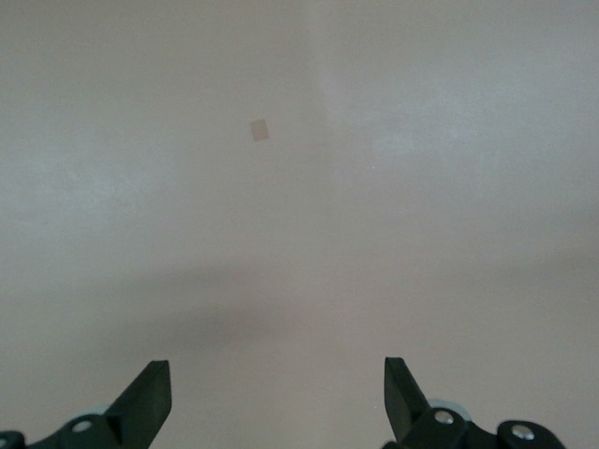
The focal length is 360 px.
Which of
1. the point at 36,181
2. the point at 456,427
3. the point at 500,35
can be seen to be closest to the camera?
the point at 456,427

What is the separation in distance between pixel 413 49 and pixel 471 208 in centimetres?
24.8

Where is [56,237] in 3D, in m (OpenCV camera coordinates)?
(-0.386, 0.013, 0.564)

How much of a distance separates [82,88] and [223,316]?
1.332 feet

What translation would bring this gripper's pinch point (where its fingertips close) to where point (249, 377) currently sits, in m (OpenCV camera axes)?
(-0.075, 0.177, 0.415)

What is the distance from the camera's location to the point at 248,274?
0.562 m

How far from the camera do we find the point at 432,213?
54.4cm

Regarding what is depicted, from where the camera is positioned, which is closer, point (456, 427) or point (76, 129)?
point (456, 427)

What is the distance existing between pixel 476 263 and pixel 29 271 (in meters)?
0.700

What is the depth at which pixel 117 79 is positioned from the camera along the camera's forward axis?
0.537 metres

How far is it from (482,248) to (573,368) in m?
0.241

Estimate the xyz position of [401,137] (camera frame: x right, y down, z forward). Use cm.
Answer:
(14.7, -13.4, 53.3)

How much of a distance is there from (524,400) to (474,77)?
1.659 ft

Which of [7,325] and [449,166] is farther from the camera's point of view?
[7,325]

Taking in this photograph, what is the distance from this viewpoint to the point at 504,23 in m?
0.513

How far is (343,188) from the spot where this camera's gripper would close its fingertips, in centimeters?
40.5

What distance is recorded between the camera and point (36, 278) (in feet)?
1.878

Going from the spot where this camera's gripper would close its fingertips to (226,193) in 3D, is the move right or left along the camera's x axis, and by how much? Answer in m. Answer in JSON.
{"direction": "left", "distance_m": 0.105}

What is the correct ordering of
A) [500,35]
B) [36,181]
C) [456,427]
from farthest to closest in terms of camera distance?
1. [36,181]
2. [500,35]
3. [456,427]

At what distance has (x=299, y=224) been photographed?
55.1 cm

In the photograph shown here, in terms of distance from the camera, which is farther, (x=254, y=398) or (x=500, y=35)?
(x=254, y=398)

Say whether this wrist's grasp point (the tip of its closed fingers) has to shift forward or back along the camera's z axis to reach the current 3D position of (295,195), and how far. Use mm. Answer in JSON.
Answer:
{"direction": "forward", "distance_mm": 383}

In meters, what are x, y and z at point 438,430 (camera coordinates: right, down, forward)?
(0.037, 0.055, 0.098)

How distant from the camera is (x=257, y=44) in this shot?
525 mm

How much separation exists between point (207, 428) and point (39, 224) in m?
0.423

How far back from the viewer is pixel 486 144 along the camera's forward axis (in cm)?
53.1

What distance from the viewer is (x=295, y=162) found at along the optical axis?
542 mm
